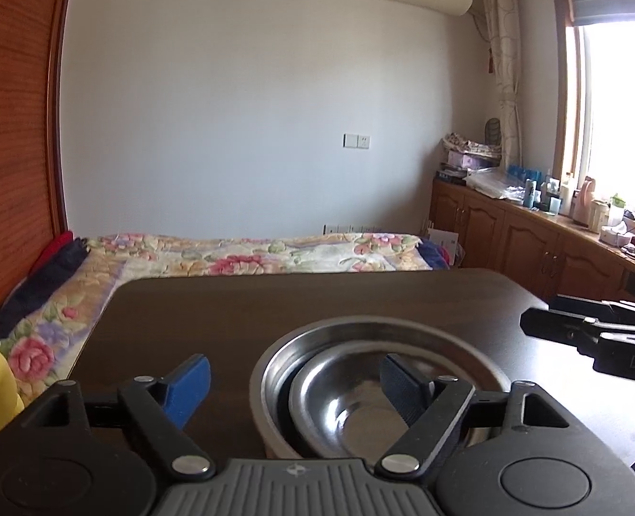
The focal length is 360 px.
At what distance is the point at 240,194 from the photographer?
83.92 inches

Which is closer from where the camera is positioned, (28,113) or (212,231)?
(28,113)

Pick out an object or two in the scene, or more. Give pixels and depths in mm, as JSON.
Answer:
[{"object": "smaller steel bowl", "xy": [342, 406], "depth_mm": 246}, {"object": "floral cover", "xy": [246, 253], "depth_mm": 1364}, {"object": "large steel bowl", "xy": [370, 334], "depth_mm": 276}, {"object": "dark wooden table", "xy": [246, 306], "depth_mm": 451}]

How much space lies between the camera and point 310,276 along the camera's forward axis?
0.55 meters

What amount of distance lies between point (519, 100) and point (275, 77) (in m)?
1.54

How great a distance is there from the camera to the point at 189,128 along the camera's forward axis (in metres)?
1.92

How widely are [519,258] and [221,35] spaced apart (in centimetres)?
204.3

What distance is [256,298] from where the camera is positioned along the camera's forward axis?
473 millimetres

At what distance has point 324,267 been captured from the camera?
1.30 meters

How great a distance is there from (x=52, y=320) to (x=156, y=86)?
64.69 inches

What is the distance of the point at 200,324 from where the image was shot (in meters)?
0.40

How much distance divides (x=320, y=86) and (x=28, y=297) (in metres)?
1.90

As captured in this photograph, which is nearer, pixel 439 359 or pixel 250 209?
pixel 439 359

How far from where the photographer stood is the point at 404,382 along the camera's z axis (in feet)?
0.37

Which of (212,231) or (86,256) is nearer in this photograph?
(86,256)

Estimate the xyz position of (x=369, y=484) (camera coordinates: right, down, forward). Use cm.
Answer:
(1.0, 4.0, 5.4)

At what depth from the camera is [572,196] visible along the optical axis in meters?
1.54

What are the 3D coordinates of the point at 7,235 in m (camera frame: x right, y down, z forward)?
(-0.869, -0.082, 0.719)
